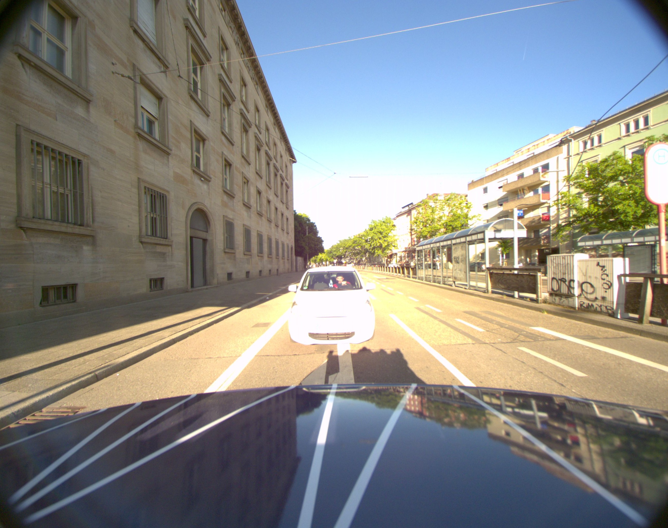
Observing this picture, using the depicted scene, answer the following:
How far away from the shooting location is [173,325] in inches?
249

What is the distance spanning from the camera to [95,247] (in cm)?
730

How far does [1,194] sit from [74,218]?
4.96 feet

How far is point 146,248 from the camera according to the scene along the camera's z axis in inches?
363

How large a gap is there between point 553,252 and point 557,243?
6.97 m

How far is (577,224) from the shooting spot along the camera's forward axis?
2750 cm

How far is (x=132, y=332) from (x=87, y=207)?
14.3 ft

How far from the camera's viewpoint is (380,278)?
22804 millimetres

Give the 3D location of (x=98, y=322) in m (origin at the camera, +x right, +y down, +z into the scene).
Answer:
(-6.47, 1.53, 6.41)

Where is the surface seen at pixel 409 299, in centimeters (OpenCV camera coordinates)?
(324, 142, 1019)

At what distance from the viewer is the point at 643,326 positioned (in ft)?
15.2

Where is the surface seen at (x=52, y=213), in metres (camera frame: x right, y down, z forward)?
(-7.69, -1.43, 6.37)

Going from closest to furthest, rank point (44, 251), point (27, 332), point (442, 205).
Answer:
point (27, 332)
point (44, 251)
point (442, 205)

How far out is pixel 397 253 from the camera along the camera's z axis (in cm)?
7024

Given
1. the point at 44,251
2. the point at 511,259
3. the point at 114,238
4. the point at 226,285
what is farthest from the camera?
the point at 511,259

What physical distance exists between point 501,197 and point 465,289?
33.6 meters

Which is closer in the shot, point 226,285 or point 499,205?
point 226,285

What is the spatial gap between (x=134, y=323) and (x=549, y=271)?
1172cm

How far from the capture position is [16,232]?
542 centimetres

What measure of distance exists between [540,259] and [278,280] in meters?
37.4

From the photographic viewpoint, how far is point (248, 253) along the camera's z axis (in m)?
19.5

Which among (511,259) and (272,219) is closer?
(272,219)

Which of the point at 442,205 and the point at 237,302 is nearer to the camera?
the point at 237,302
